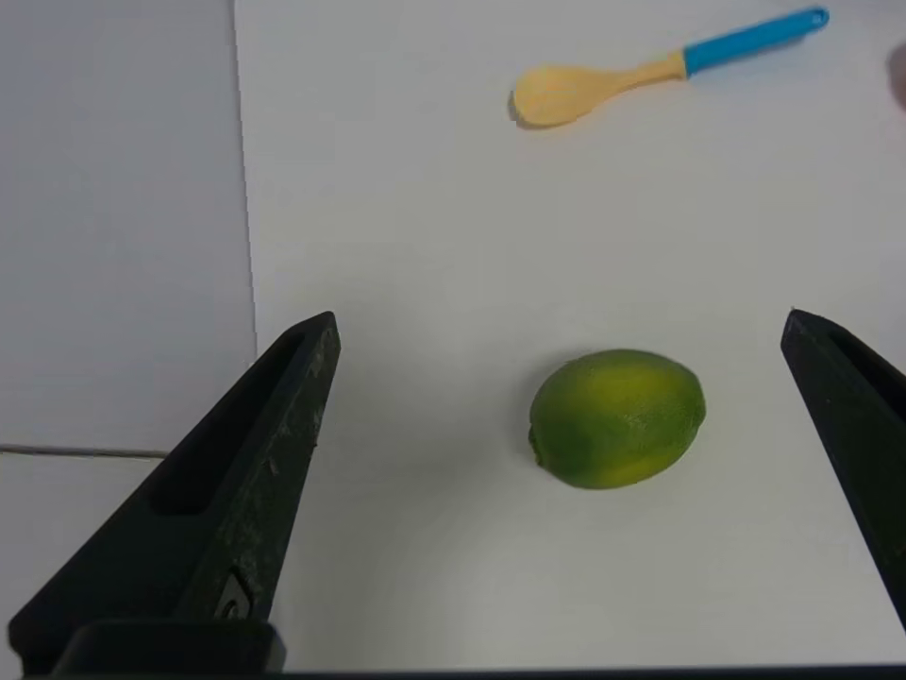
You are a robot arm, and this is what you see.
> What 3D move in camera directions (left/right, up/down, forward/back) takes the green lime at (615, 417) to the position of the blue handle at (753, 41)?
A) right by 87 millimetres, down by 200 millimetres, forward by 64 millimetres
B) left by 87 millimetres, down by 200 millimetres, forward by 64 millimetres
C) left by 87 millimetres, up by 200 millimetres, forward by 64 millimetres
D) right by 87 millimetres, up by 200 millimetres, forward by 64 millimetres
D)
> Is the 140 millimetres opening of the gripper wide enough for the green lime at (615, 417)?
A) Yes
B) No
A)
